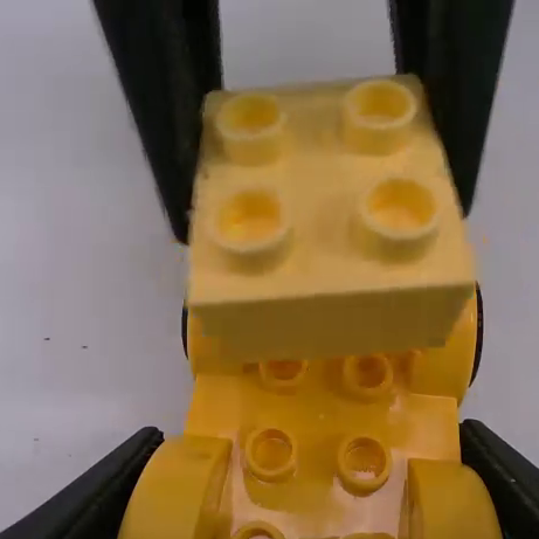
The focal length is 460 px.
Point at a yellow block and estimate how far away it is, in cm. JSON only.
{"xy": [331, 248], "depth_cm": 5.2}
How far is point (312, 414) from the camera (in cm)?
8.4
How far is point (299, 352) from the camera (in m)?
0.062
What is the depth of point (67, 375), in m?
0.114
